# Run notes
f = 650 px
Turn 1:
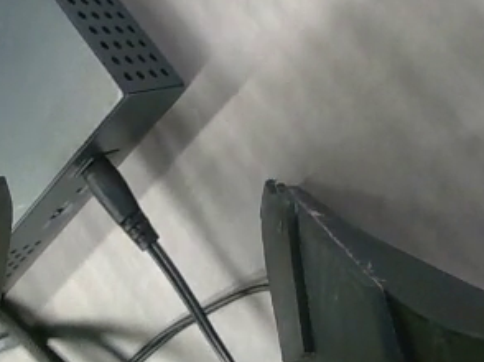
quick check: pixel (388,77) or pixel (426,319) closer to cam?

pixel (426,319)

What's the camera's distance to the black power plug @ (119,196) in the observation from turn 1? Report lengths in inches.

approx. 6.3 inches

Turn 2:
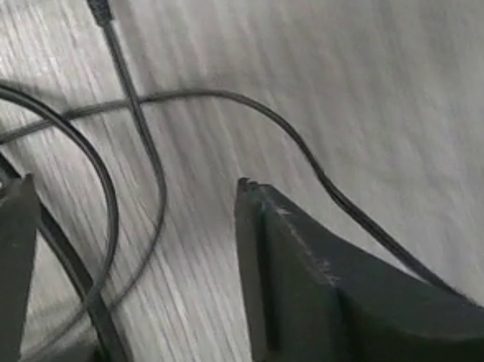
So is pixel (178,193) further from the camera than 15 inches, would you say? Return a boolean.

false

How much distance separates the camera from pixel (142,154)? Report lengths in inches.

approx. 8.5 inches

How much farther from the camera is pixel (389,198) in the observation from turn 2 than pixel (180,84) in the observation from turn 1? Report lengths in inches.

2.5 inches

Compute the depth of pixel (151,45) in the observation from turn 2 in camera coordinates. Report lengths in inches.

approx. 8.1 inches

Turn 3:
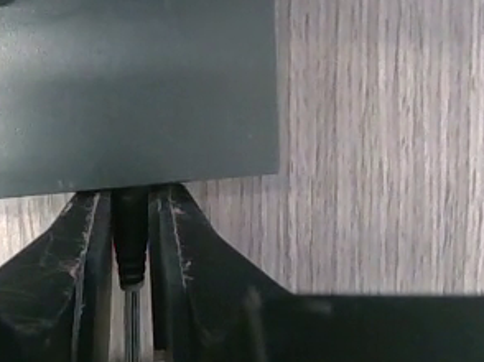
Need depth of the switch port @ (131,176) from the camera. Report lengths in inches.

approx. 4.8 inches

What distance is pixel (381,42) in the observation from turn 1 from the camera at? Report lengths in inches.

approx. 5.3 inches

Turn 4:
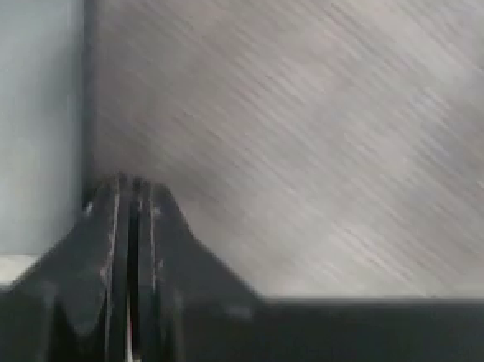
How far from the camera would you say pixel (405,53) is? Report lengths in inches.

approx. 6.0 inches

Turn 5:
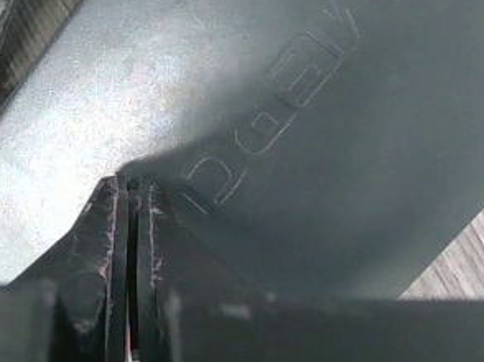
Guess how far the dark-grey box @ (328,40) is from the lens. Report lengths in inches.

approx. 5.7 inches

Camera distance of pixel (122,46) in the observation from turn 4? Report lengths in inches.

approx. 5.6 inches

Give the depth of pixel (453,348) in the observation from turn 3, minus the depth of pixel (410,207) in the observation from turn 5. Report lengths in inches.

-4.5 inches

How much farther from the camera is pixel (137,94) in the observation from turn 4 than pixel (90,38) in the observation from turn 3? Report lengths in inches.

1.3 inches

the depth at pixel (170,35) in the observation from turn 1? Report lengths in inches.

approx. 6.3 inches

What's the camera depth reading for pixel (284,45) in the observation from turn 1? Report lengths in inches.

approx. 5.7 inches

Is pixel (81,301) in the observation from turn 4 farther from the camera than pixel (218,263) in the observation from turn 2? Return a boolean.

false

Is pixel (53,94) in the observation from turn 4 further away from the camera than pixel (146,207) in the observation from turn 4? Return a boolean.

true

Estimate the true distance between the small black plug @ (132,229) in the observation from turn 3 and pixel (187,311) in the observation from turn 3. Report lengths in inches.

approx. 2.3 inches

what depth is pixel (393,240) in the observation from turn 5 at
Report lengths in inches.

approx. 5.9 inches

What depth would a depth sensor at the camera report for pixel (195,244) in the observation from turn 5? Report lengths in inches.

approx. 4.1 inches

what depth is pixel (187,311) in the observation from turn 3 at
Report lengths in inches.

approx. 3.1 inches

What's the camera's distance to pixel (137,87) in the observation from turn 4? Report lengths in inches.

approx. 5.7 inches

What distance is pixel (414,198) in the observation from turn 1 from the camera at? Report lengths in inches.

approx. 5.5 inches

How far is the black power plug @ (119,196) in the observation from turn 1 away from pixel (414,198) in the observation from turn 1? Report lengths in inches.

approx. 2.7 inches

